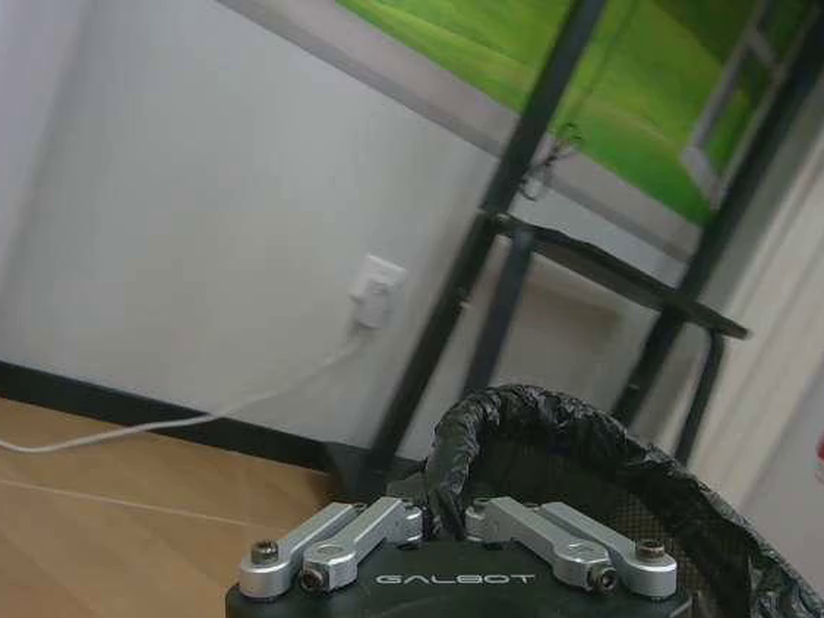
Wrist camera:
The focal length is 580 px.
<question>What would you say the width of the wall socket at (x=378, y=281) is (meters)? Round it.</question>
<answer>about 0.08 m</answer>
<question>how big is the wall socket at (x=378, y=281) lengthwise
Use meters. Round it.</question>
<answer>about 0.12 m</answer>
